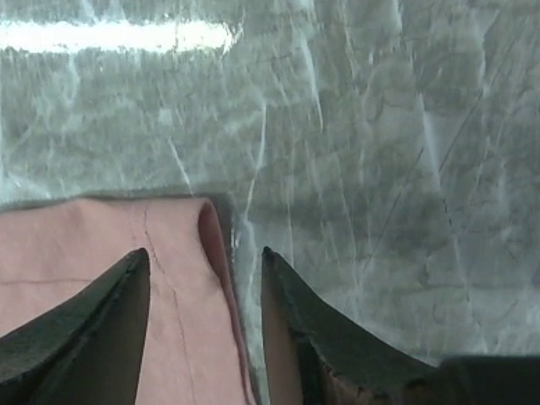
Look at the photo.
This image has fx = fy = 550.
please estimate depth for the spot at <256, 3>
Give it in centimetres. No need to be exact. 15 cm
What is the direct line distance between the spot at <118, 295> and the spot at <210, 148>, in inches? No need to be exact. 3 in
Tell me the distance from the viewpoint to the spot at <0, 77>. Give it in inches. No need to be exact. 7 in
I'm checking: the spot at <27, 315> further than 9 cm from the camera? yes
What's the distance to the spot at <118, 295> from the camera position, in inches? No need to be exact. 4 in
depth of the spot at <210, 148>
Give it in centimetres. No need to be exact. 17 cm
